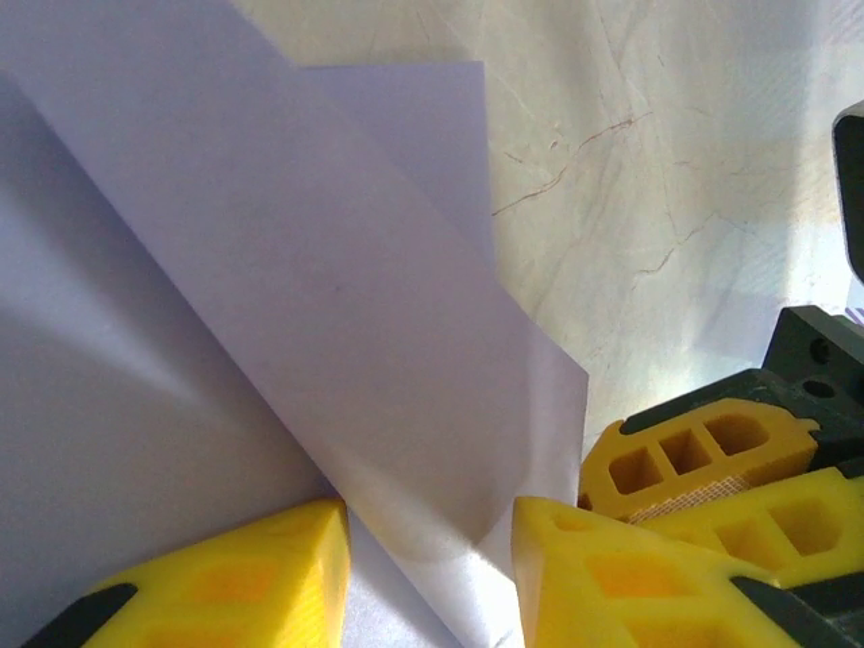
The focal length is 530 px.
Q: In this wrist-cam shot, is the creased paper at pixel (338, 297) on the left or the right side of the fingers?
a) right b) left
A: b
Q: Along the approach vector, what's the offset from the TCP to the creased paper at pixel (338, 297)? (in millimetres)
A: 6 millimetres.
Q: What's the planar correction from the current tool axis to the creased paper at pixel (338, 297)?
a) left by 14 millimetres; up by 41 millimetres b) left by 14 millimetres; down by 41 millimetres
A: a
